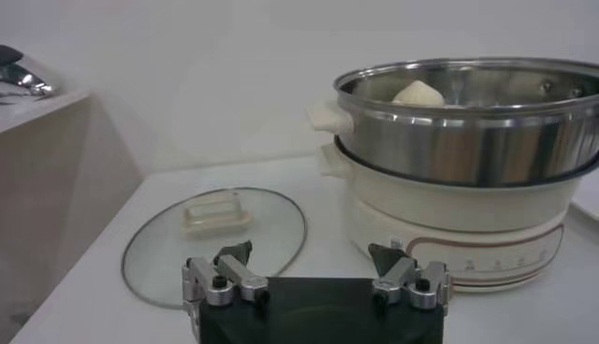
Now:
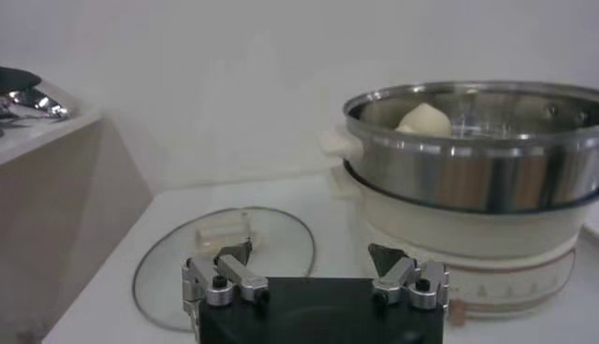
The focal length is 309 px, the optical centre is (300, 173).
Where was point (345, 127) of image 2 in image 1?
[336, 103]
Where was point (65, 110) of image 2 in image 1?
[49, 88]
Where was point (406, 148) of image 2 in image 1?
[398, 121]
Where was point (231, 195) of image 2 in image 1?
[223, 176]
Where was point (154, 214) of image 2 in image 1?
[145, 195]
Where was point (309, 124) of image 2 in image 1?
[301, 104]
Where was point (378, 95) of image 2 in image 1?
[371, 72]
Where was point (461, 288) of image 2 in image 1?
[451, 263]
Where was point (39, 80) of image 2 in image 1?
[21, 56]
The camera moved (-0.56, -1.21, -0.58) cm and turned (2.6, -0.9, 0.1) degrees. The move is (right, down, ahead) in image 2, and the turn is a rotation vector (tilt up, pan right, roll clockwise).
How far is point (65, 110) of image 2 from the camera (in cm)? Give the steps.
In image 1: (49, 88)
Lens distortion: small
With the camera's turn undone = (49, 88) rotated by (-2.6, 0.9, -0.1) degrees = (60, 104)
Parallax in y = 104 - 110 = -6 px, too small to triangulate
Depth by eye ≈ 58.6 cm
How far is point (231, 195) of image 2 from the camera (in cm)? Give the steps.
In image 1: (223, 176)
Lens distortion: small
With the camera's turn undone = (223, 176) rotated by (-2.6, 0.9, -0.1) degrees = (228, 190)
Parallax in y = 190 - 195 = -5 px, too small to triangulate
Depth by eye ≈ 67.9 cm
